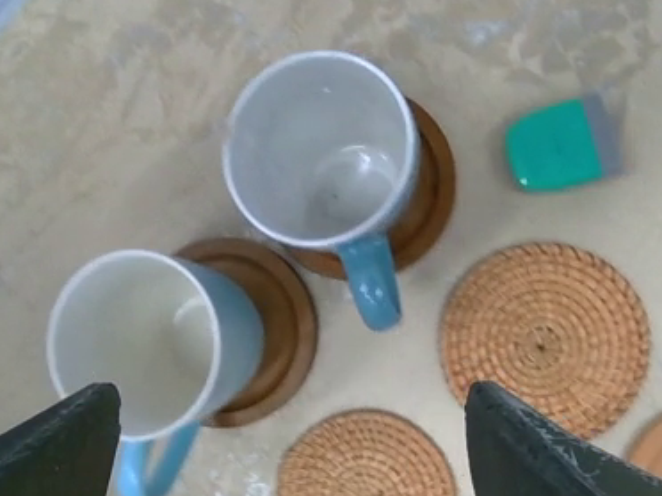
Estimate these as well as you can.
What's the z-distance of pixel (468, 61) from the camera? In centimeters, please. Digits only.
39.4

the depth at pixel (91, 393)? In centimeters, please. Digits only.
13.4

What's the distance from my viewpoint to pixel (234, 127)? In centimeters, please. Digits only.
29.9

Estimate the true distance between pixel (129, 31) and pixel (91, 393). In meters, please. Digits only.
0.357

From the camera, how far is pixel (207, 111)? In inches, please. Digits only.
16.7

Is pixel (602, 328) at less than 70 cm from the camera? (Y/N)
Y

